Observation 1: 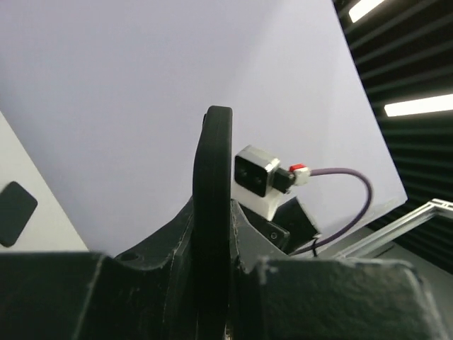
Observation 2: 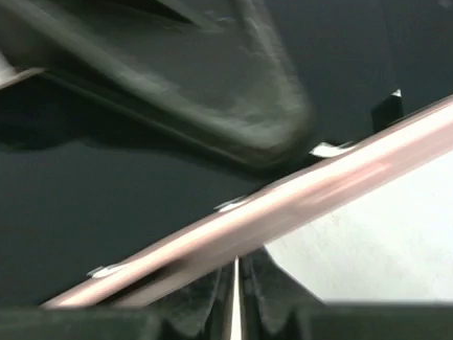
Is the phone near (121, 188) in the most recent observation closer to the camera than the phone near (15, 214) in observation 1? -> yes
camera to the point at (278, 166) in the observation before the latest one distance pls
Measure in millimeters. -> 290 mm
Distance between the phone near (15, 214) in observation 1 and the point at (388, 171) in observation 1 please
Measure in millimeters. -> 1023 mm
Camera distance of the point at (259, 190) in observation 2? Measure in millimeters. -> 73 mm
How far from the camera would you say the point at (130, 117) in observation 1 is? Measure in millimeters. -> 765 mm
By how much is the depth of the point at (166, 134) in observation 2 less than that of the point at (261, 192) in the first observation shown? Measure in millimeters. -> 214 mm
